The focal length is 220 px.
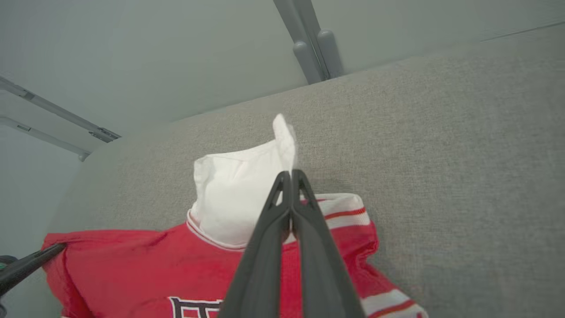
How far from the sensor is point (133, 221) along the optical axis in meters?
0.30

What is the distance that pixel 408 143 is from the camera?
0.639 feet

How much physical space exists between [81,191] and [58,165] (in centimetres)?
63.1

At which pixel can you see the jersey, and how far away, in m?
(176, 265), 0.224 m

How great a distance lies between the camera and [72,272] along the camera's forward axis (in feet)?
0.88

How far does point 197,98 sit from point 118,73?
0.25 m

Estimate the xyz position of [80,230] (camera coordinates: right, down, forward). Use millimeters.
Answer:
(-333, 120, 348)

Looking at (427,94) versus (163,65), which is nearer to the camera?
(427,94)

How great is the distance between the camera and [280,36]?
0.54m

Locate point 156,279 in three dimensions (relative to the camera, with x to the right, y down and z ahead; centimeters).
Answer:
(-13.1, 12.8, 22.5)

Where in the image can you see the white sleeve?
(238, 194)

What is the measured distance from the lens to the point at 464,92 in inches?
7.87

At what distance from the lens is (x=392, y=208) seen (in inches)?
6.86

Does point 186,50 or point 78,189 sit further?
point 186,50

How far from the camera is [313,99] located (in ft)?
0.90

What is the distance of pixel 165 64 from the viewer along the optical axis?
25.41 inches

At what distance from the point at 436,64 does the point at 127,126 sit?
1.13 m

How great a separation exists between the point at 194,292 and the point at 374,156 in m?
0.21

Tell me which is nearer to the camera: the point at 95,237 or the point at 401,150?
the point at 401,150
